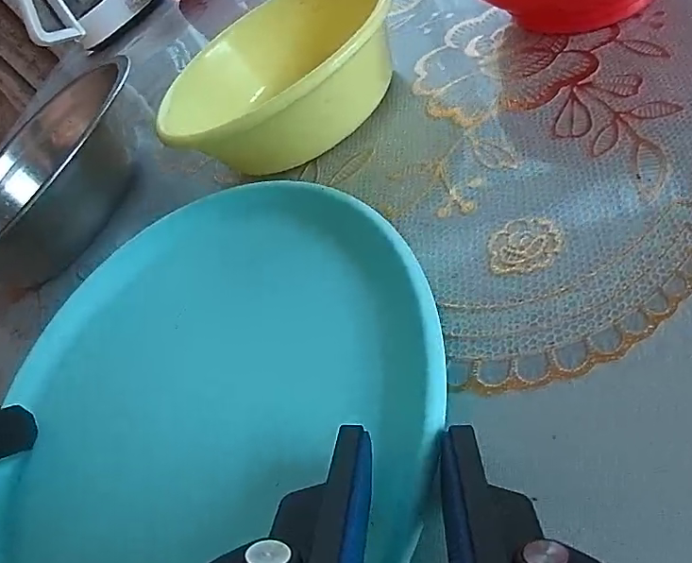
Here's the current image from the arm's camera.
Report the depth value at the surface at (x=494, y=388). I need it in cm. About 14.1 cm from the camera.
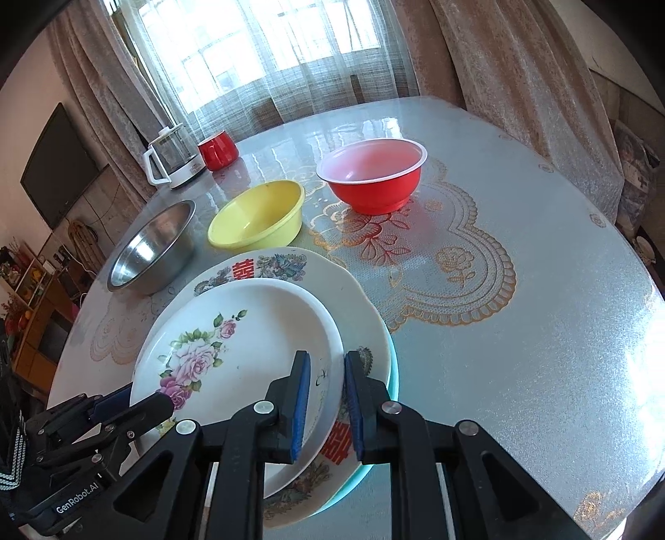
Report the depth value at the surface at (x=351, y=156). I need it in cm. About 27.5 cm from the camera.
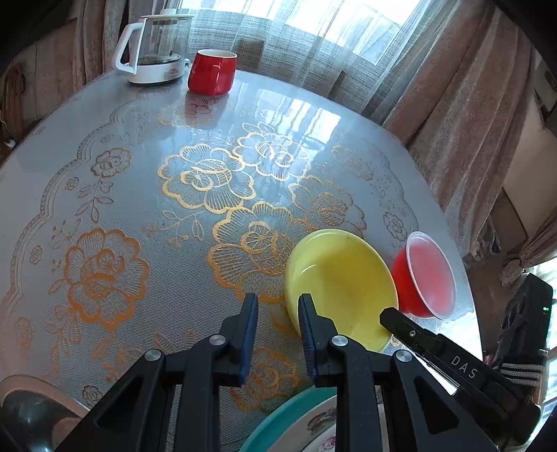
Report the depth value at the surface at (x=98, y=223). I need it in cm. About 15.2 cm from the camera.
